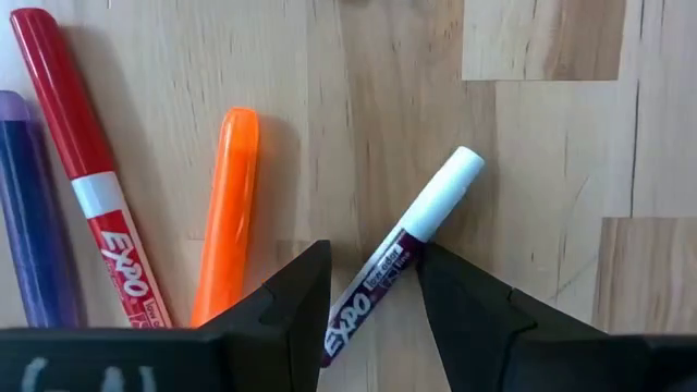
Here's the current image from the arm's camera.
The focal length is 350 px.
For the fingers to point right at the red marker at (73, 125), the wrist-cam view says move up.
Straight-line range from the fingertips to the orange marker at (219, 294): 50 mm.
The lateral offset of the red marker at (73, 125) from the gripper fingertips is 90 mm left.
